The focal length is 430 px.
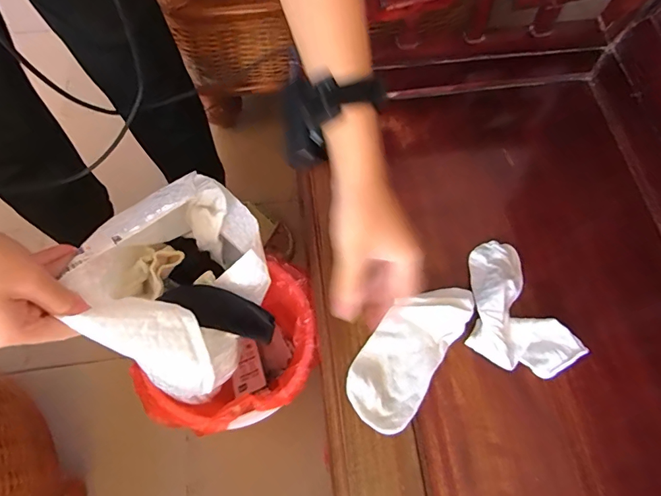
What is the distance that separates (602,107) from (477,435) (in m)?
0.49

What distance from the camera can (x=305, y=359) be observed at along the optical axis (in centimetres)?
58.2

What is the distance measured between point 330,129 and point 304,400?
0.60m

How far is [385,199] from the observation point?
317 millimetres

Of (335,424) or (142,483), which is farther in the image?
(142,483)

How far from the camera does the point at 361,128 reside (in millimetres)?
303

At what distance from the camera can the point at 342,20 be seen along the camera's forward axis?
11.16 inches

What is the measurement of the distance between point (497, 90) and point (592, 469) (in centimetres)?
49.0

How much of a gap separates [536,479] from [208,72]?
809 mm

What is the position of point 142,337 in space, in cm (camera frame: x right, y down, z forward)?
(-13.8, 6.6, 31.3)

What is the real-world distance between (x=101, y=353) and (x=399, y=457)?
0.62 meters

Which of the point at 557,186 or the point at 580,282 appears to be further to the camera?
the point at 557,186

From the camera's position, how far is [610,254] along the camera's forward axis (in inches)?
19.91

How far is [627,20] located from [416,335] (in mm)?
519

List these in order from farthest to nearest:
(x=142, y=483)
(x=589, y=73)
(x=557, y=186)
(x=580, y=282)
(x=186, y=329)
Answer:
1. (x=142, y=483)
2. (x=589, y=73)
3. (x=557, y=186)
4. (x=580, y=282)
5. (x=186, y=329)

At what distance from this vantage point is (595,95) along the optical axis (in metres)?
0.61

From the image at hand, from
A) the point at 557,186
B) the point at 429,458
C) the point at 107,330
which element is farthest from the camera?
the point at 557,186

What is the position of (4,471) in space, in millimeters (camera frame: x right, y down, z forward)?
(-390, 267, 509)

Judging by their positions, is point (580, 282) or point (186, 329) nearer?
point (186, 329)

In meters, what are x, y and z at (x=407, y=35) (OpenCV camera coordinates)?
(0.105, -0.287, 0.578)

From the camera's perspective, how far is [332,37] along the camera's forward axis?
286 mm

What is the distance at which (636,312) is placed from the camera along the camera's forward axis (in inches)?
19.06

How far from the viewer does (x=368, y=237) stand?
32.0 centimetres
